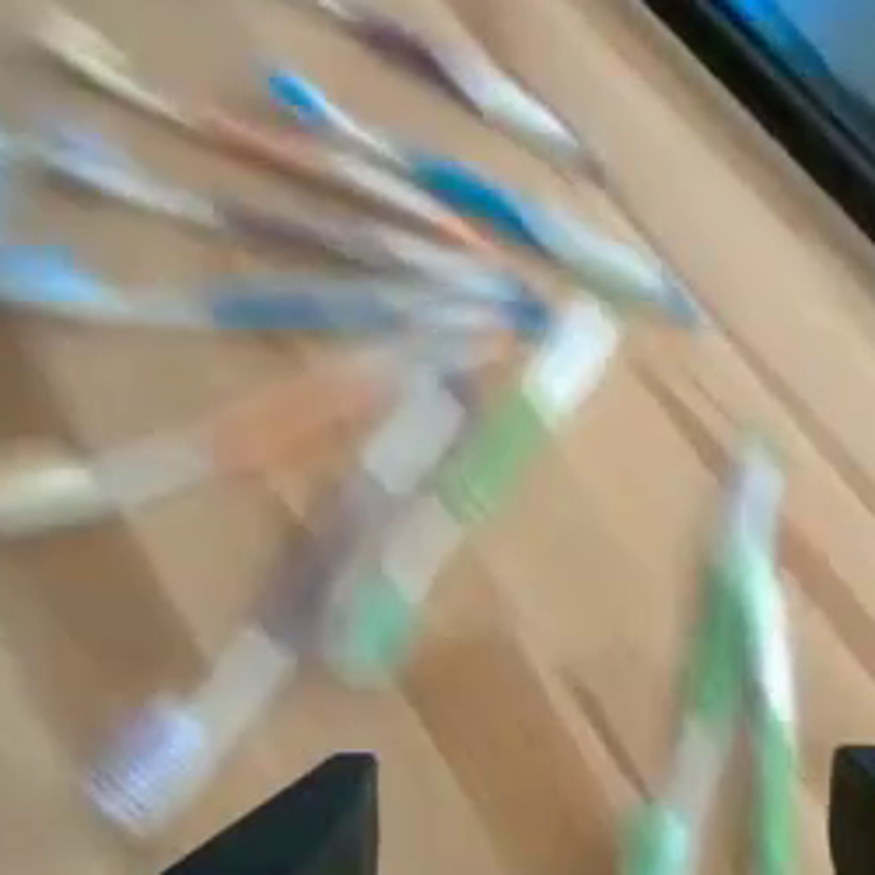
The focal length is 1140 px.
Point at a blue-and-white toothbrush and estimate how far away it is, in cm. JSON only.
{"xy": [614, 267], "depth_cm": 41.8}
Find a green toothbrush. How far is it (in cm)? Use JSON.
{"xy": [372, 628], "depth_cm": 32.5}
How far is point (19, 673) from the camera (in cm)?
29.7
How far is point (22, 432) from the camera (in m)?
0.33
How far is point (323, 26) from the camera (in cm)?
46.0
